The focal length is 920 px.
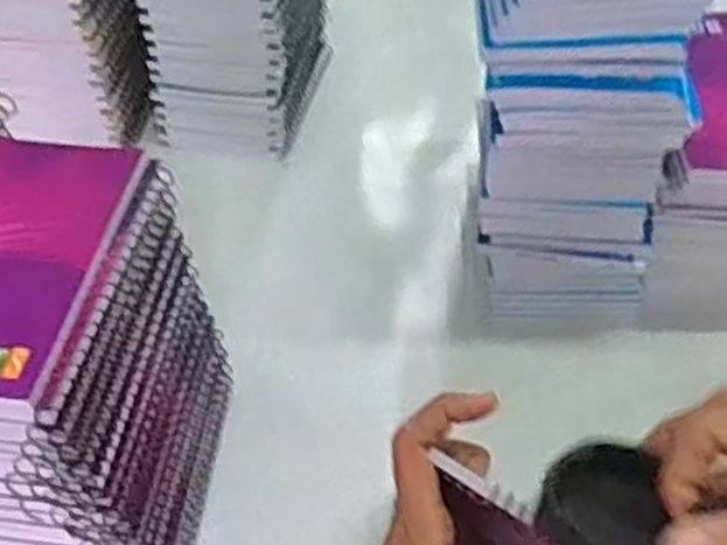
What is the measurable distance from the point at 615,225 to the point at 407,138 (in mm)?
202

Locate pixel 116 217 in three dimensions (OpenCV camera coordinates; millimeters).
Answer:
(-97, -22, 357)

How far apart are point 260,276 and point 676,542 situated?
1.063 ft

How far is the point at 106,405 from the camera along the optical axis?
13.63 inches

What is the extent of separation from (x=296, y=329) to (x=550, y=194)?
0.542 feet

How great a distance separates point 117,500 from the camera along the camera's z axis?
0.357 metres

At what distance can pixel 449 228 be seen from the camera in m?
0.579

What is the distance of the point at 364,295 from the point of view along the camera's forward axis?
55.4 centimetres

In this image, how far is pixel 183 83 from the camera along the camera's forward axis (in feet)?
1.967

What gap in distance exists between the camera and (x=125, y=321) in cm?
36.1

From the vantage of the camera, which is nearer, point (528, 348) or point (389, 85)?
point (528, 348)

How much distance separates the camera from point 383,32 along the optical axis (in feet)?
2.335

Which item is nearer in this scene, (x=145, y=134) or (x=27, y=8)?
(x=27, y=8)

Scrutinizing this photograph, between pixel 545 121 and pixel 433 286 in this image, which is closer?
pixel 545 121

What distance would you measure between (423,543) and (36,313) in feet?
0.577

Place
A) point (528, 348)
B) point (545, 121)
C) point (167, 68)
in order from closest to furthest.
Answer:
point (545, 121) < point (528, 348) < point (167, 68)

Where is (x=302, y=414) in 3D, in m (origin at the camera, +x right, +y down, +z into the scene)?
(-0.033, 0.078, 0.496)

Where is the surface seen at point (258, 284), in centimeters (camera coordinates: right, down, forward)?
(-6.4, 0.7, 55.8)

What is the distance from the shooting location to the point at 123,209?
362 millimetres

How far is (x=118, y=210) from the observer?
359mm

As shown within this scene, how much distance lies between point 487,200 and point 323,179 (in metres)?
0.171

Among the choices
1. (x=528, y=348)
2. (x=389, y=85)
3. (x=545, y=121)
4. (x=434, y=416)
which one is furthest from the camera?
(x=389, y=85)

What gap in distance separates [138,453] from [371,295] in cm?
21.3
